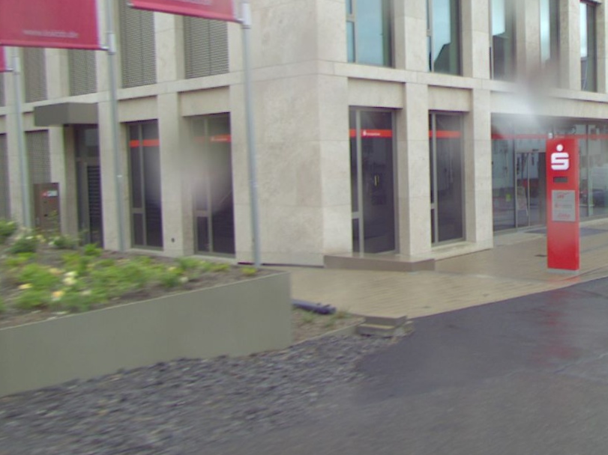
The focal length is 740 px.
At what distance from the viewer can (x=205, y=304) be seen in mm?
6117

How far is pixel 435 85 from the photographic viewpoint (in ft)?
56.6

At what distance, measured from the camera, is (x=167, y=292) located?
5.90 meters

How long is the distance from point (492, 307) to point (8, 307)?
5.26m

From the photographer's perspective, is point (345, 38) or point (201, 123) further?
point (201, 123)

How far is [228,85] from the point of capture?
16492 mm

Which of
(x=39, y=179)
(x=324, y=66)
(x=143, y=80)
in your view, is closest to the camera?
(x=324, y=66)

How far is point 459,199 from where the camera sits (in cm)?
1852

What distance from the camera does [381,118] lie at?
16.2 metres

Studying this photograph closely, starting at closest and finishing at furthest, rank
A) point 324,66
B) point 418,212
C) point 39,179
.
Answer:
1. point 324,66
2. point 418,212
3. point 39,179

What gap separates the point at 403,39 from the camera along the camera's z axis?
16.3m

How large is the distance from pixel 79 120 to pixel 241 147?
19.3ft

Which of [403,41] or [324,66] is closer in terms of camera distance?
[324,66]

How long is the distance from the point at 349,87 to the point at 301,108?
1.16 m

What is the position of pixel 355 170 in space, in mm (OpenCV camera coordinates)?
(1127, -1179, 15791)

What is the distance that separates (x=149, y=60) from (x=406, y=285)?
34.1 ft

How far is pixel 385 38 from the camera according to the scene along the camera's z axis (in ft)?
54.4

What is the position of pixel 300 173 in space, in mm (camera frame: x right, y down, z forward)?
(-52, -1051, 14956)

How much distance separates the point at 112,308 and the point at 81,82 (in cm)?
1702

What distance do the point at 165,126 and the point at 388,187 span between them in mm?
5601

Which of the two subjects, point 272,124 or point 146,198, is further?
point 146,198

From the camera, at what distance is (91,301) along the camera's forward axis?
18.0 feet

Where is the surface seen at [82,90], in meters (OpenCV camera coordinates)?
(-6.06, -3.67, 21.22)
